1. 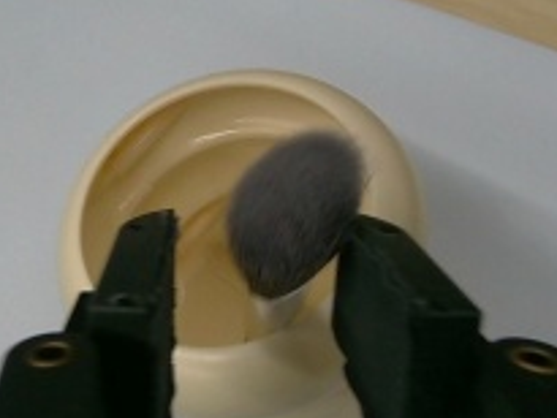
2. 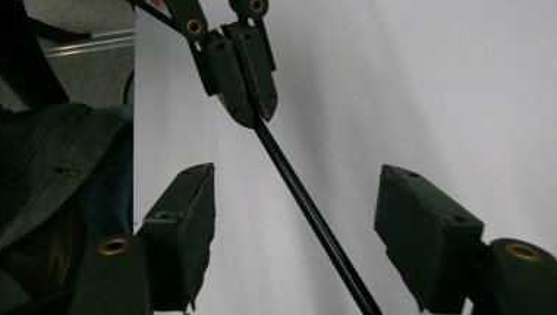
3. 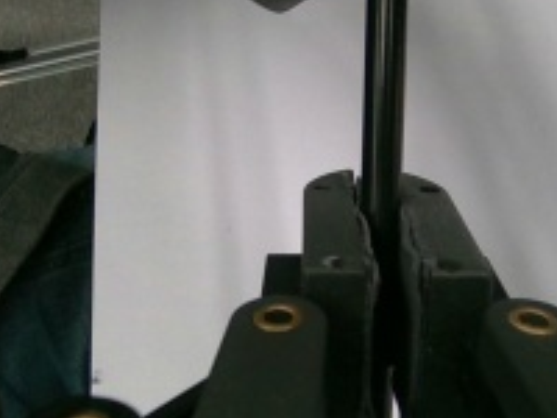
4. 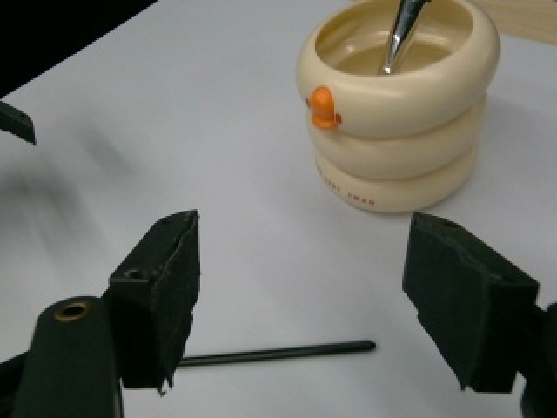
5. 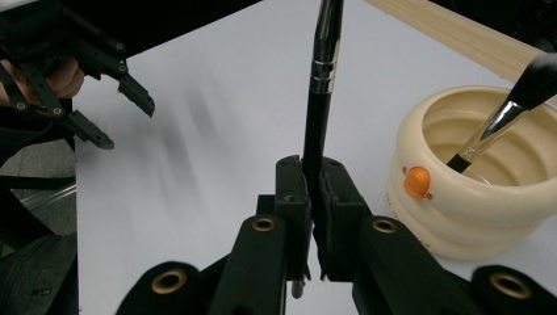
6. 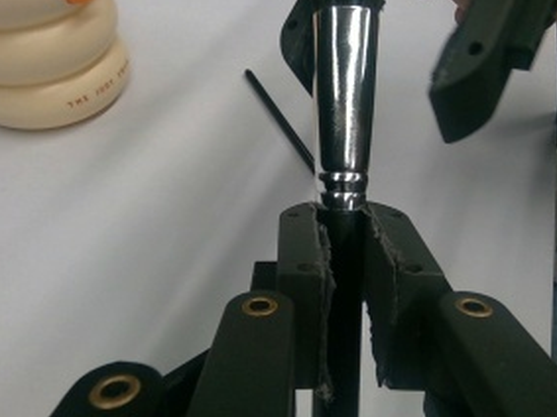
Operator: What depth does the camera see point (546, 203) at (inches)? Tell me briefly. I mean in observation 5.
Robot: I'd estimate 6.0 in.
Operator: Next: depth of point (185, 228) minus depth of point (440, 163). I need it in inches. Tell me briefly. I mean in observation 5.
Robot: Roughly 4.8 in farther from the camera.
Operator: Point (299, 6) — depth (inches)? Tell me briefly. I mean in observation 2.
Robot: Point (299, 6) sits about 11.9 in away.
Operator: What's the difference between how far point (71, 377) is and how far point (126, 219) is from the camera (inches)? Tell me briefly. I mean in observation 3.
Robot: By about 4.1 in.
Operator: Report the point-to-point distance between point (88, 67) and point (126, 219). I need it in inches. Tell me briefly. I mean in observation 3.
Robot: The distance is about 40.0 in.
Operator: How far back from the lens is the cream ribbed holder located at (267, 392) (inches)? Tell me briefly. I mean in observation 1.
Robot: About 5.5 in from the camera.
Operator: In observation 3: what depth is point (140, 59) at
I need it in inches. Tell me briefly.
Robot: 9.6 in, roughly.
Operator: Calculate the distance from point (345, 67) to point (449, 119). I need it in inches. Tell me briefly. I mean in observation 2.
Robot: Around 3.5 in.
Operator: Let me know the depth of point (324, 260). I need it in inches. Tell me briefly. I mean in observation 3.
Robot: About 3.1 in.
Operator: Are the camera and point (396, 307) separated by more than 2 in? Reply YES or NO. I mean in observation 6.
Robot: YES
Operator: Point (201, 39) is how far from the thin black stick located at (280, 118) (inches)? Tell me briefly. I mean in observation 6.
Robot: That's roughly 4.2 in.
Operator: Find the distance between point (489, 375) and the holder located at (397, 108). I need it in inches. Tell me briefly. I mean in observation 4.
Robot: I get 5.1 in.
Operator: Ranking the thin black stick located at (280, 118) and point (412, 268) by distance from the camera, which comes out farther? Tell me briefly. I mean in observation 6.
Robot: I'd go with the thin black stick located at (280, 118).
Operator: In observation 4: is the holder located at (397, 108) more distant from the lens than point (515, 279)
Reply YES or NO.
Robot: YES
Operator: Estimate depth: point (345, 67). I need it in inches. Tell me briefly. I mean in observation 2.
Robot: Around 10.6 in.
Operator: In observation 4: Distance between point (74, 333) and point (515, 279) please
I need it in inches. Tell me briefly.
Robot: Looks like 3.0 in.
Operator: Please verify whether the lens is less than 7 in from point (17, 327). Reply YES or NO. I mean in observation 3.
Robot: NO
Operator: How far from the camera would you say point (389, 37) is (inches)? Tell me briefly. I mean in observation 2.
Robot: About 11.1 in.
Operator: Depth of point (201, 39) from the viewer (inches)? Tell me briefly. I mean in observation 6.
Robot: It's about 13.2 in away.
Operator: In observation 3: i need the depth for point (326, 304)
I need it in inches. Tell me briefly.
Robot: The camera is 3.0 in from point (326, 304).
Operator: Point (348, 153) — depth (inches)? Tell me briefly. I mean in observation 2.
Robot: Looks like 9.3 in.
